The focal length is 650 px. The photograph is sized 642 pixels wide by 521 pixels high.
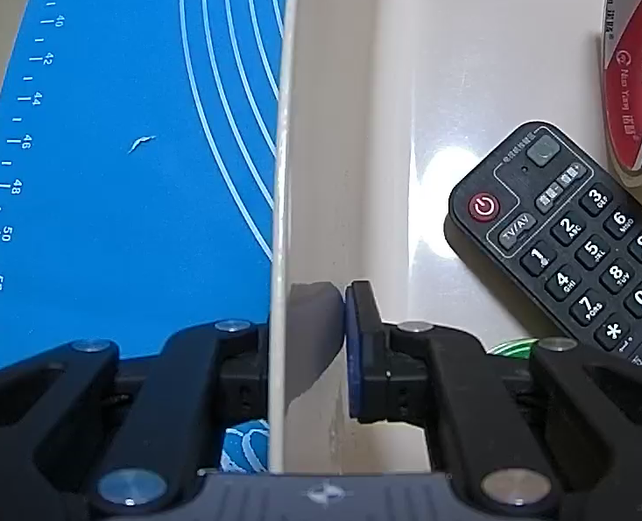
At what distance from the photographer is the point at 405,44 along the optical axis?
23.4 cm

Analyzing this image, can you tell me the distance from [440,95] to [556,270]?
0.079 m

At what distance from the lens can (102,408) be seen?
0.086 metres

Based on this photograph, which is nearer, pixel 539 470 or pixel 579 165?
pixel 539 470

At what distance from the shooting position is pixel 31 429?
7.0 cm

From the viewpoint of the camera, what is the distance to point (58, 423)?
0.073m

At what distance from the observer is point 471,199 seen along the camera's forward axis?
0.663 feet

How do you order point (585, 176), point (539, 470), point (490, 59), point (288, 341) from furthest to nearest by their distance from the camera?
point (490, 59), point (585, 176), point (288, 341), point (539, 470)

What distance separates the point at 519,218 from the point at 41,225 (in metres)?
0.176

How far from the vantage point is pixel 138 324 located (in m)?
0.226

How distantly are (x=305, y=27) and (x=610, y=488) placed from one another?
9.2 centimetres

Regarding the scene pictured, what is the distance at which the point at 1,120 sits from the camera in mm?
254

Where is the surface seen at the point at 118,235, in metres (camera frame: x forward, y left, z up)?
(0.235, 0.075, 0.008)

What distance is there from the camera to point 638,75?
0.670ft

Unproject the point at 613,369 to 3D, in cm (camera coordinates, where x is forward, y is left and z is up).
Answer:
(8.3, -4.0, -1.6)

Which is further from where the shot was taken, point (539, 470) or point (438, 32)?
point (438, 32)

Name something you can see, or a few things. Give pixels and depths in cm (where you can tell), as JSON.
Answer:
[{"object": "cream plastic bin", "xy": [291, 59]}, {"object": "black remote control", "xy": [624, 267], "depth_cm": 18.7}]

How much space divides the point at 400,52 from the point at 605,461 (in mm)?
194
